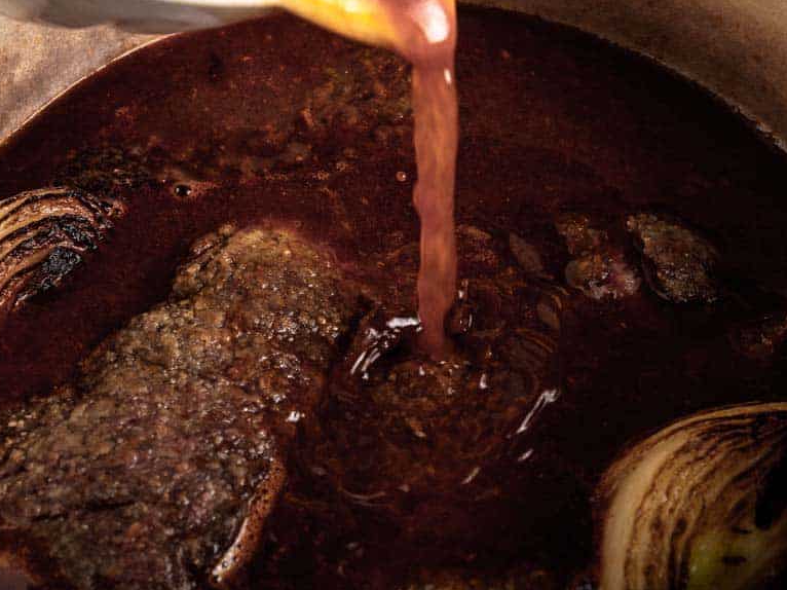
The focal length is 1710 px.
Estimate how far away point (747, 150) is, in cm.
46.0
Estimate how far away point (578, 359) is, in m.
0.404
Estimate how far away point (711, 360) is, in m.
0.406
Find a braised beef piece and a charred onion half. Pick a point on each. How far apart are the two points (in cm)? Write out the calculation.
Braised beef piece: at (167, 432), depth ≈ 37.9 cm
Charred onion half: at (717, 517), depth ≈ 35.7 cm
Gap across the image ≈ 11.8 cm
Depth gap = 37.9 - 35.7 = 2.2 cm
Total distance = sqrt(gap across the image^2 + depth gap^2) = sqrt(11.8^2 + 2.2^2) = 12.0 cm
